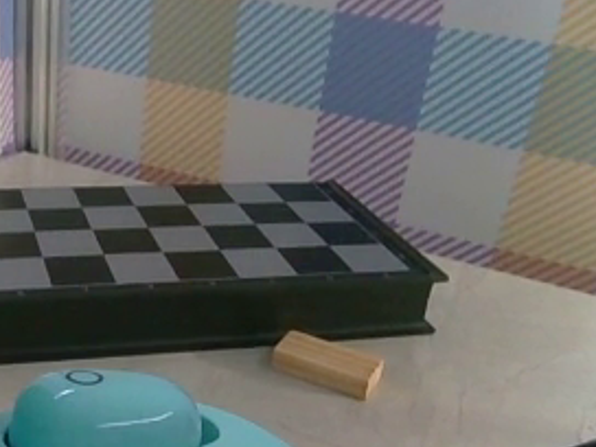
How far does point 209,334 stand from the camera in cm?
53.9

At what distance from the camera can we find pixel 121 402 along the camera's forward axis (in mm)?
86

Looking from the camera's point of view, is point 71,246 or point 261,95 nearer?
point 71,246

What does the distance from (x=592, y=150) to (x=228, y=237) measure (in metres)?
0.327

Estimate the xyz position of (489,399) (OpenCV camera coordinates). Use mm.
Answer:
(113, 106, 538)

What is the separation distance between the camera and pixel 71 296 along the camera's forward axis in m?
0.492

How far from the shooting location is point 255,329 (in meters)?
0.552

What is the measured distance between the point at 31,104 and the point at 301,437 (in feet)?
1.788

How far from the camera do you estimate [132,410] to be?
8.6 cm

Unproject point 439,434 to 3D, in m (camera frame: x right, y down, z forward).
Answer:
(0.077, 0.118, 0.494)

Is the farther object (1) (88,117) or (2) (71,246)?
(1) (88,117)

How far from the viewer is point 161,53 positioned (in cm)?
84.3

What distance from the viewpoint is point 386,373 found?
1.793 ft

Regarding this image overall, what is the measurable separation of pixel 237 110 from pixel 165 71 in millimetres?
83

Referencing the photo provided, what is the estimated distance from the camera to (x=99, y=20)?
85.1 centimetres

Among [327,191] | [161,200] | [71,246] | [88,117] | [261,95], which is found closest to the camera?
[71,246]

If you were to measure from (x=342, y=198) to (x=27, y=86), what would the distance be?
1.220ft

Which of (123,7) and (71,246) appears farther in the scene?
(123,7)

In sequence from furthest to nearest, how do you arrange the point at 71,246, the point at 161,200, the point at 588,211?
the point at 588,211, the point at 161,200, the point at 71,246

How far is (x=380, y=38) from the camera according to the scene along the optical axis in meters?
0.778

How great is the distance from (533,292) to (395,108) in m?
0.205

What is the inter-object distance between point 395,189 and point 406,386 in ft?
1.005

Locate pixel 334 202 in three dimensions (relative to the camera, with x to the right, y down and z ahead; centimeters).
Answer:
(2.6, -1.6, 69.5)
